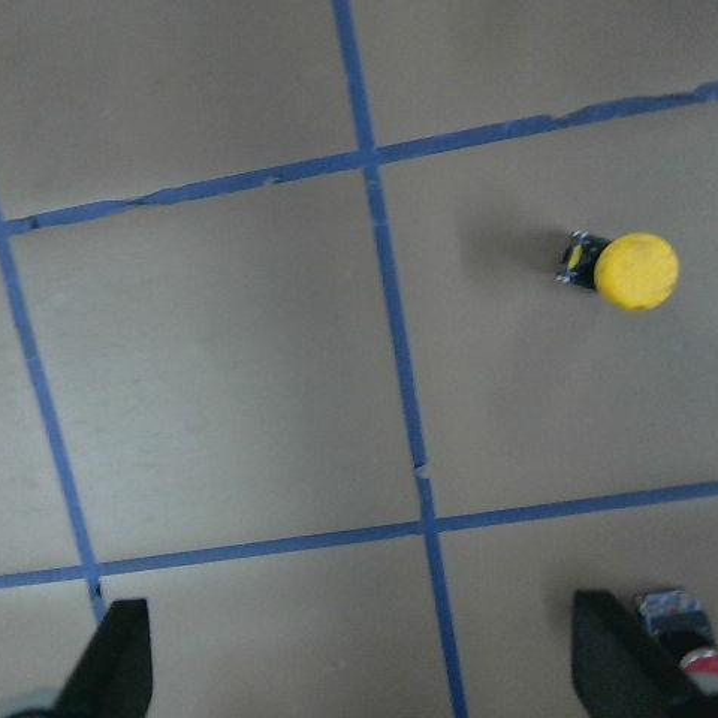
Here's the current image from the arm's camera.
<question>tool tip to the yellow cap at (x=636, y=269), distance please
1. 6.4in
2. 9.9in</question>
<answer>2. 9.9in</answer>
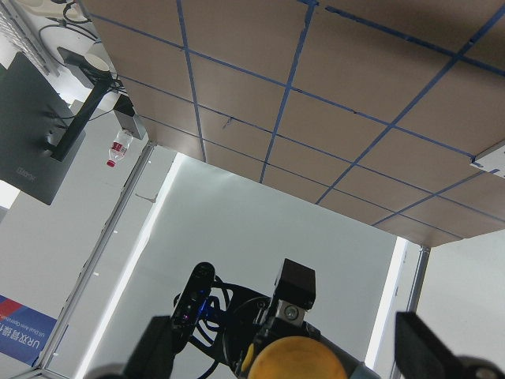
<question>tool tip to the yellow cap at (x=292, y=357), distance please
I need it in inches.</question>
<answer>0.6in.</answer>
